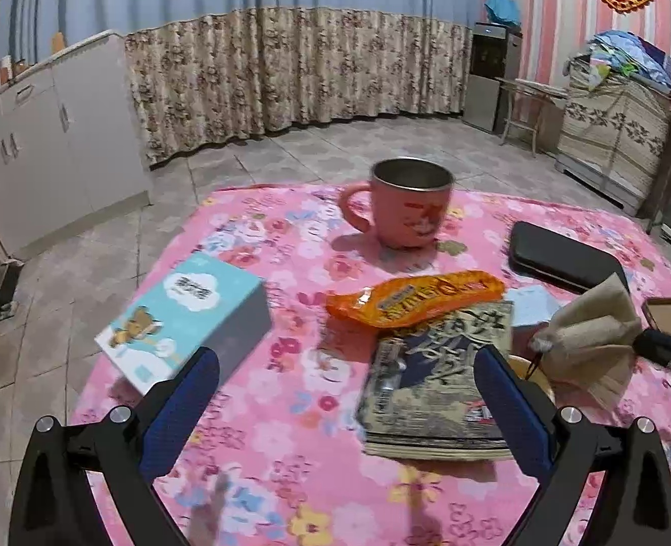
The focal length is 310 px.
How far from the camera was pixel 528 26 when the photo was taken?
5.445 ft

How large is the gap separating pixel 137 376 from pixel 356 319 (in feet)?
0.454

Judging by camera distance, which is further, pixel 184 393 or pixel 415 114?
pixel 415 114

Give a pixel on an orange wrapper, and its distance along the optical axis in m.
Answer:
(415,296), 0.215 m

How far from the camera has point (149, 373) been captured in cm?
14.2

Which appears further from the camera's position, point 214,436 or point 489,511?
point 214,436

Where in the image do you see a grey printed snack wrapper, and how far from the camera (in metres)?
[438, 386], 0.164 metres

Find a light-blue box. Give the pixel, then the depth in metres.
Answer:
(184,315), 0.174 metres

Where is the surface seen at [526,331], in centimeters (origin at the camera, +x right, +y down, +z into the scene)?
(13.2, 4.2, 18.5)

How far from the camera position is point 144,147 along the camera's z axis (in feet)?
5.271

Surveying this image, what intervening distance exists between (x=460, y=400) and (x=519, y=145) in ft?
8.768

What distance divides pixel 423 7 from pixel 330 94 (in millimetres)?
1160

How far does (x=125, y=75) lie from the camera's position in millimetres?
1092

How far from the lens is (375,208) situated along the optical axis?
10.84 inches

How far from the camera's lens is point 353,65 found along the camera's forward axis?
1.991 meters

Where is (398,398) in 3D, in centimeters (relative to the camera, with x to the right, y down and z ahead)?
(3.6, 7.2, 16.7)

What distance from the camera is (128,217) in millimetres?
1300

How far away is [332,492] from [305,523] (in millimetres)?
24

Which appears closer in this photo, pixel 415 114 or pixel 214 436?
pixel 214 436

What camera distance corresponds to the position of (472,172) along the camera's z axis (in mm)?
1595

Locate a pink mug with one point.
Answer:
(407, 208)

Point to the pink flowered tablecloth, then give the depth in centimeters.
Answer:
(294, 446), 15.9 centimeters
